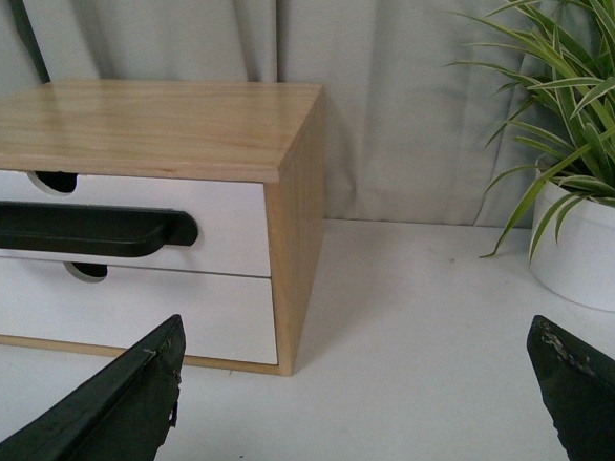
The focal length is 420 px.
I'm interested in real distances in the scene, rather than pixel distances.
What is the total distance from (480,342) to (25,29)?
25.77 inches

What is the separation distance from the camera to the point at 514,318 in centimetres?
45.1

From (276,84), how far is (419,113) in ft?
0.60

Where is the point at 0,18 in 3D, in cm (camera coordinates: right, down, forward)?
(-36.7, -25.4, 50.3)

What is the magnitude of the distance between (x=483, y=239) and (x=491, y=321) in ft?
0.54

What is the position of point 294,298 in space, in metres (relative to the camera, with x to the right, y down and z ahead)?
(-0.011, 0.059, 0.363)

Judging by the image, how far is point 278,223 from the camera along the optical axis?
0.30 meters

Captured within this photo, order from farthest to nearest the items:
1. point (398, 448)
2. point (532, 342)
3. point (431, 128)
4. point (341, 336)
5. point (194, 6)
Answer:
point (431, 128) → point (194, 6) → point (341, 336) → point (398, 448) → point (532, 342)

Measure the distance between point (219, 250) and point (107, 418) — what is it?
24.8 cm

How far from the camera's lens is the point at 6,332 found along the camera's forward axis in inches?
16.39

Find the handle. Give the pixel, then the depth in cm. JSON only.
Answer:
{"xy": [83, 229], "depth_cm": 30.3}

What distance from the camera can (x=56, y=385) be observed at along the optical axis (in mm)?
383

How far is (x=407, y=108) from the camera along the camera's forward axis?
52.5 centimetres

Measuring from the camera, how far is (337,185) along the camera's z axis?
1.958ft

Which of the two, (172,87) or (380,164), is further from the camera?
(380,164)

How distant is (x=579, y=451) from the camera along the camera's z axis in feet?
0.27

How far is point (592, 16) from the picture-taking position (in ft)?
1.39

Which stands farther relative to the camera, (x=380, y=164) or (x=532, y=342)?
(x=380, y=164)
